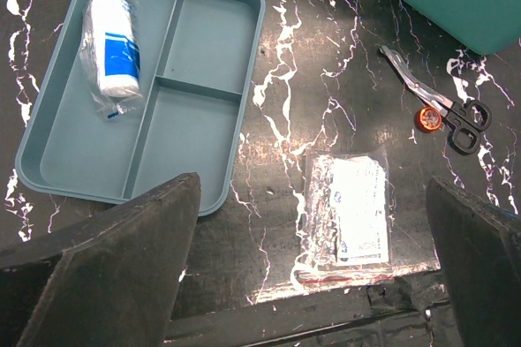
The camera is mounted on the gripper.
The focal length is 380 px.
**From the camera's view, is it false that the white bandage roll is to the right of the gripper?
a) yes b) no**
a

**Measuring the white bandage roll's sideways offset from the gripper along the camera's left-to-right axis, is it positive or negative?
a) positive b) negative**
b

